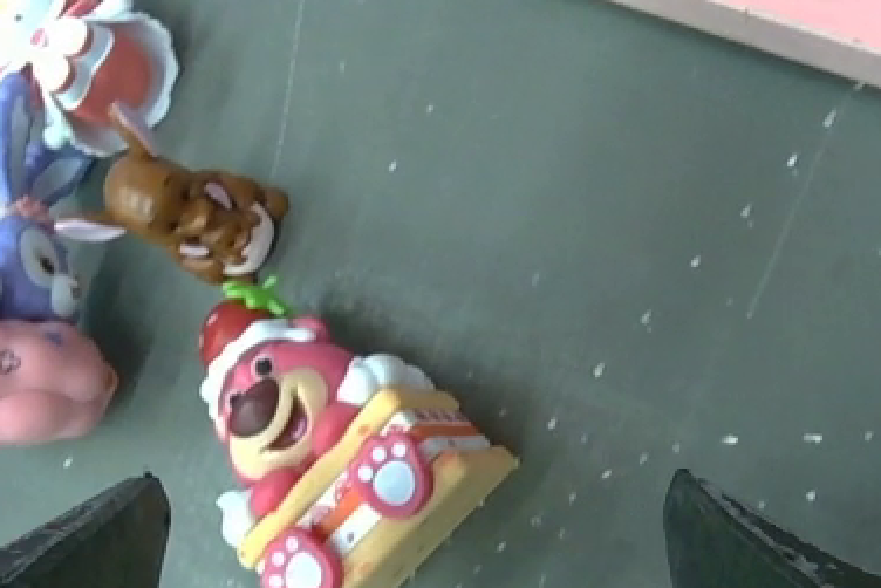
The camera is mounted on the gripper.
Which one's closer to the fingers, the purple-blue bunny at pixel <12, 272> or the pink figurine at pixel <24, 1>?
the purple-blue bunny

